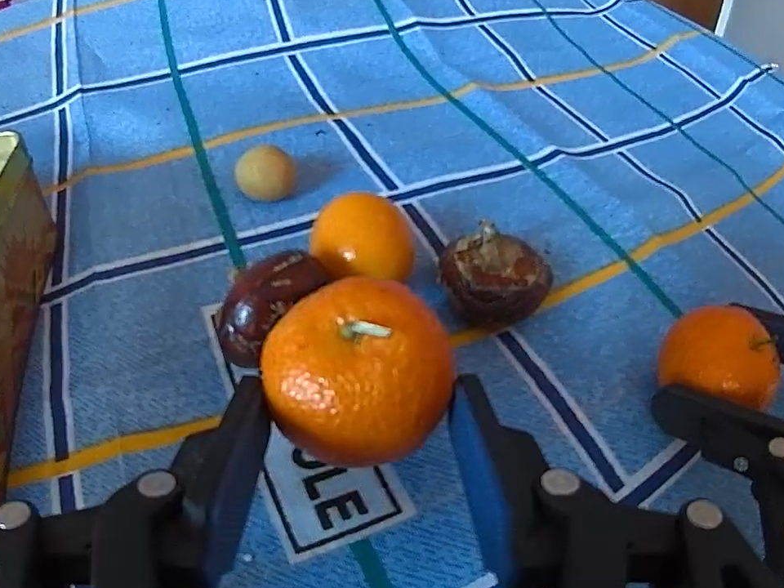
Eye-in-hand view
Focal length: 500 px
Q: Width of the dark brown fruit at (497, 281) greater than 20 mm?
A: yes
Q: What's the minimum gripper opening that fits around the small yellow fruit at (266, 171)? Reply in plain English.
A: Edge to edge, the small yellow fruit at (266, 171) spans 1.1 in.
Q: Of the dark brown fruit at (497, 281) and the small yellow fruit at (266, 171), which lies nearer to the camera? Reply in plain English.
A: Comparing how far the dark brown fruit at (497, 281) and the small yellow fruit at (266, 171) are from the camera, the nearer is the dark brown fruit.
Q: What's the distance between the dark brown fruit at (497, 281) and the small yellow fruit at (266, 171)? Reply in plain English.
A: The Euclidean distance from the dark brown fruit at (497, 281) to the small yellow fruit at (266, 171) measures 4.3 in.
